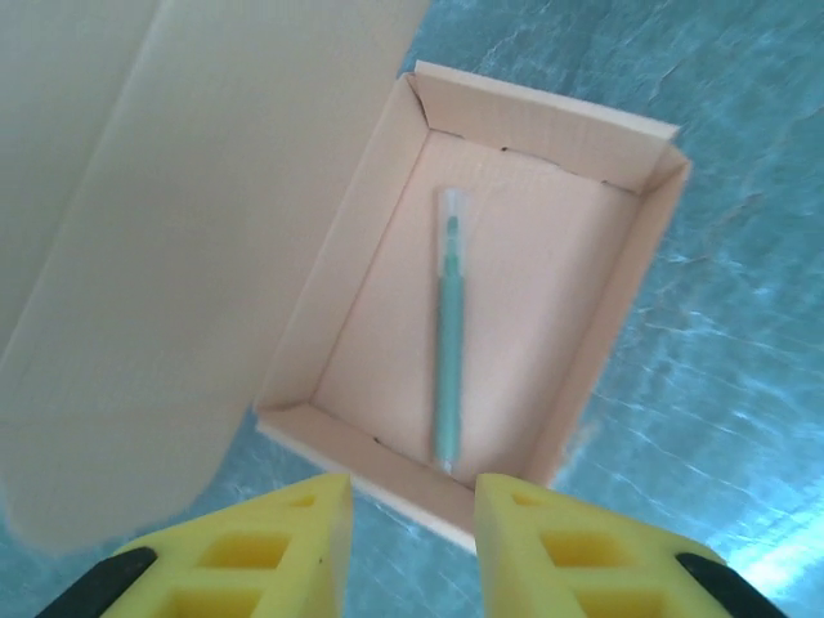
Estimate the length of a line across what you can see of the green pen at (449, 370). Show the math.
True size ≈ 12.6 cm
Endpoints: (447, 473), (453, 188)
Size in pixels = √((453 - 447)² + (473 - 188)²) = 285 px
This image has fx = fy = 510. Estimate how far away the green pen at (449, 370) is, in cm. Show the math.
Depth = focal length × true size / size in pixels = 510 × 12.6 / 285 = 22.5 cm
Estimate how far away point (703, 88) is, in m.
0.21
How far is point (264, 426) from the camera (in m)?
0.19
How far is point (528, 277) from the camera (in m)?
0.22
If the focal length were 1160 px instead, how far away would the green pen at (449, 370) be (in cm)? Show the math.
Depth = focal length × true size / size in pixels = 1160 × 12.6 / 285 = 51.3 cm
